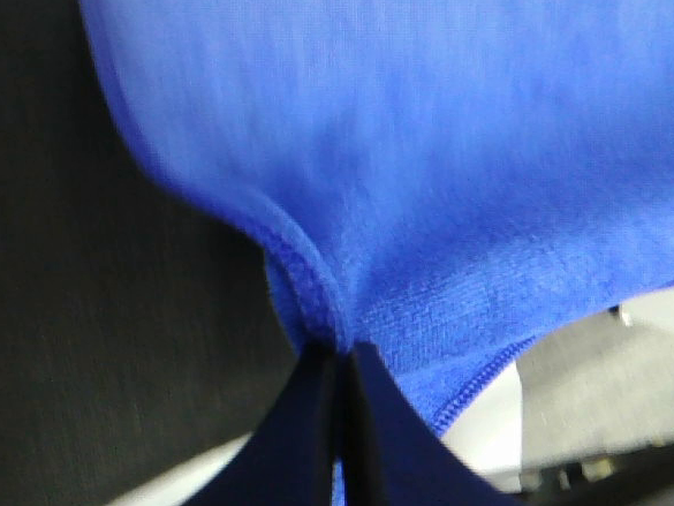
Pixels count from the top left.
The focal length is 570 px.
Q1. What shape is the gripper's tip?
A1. Tapered, narrowing to a point

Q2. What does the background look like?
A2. The background is mostly a dark surface, with blurry white and grey areas toward the lower right.

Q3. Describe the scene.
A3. A dark gripper reaches up from the bottom edge and meets a piece of blue fabric that fills much of the upper part of the view. The fabric drapes and folds near the gripper's tip. Behind it are a dark area on the left and blurry white and grey shapes at the lower right.

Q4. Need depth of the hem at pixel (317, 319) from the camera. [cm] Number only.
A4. 12.1

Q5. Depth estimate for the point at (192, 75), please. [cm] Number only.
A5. 16.2

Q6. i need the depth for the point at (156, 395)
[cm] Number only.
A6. 18.9

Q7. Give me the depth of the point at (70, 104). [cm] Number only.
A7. 15.5

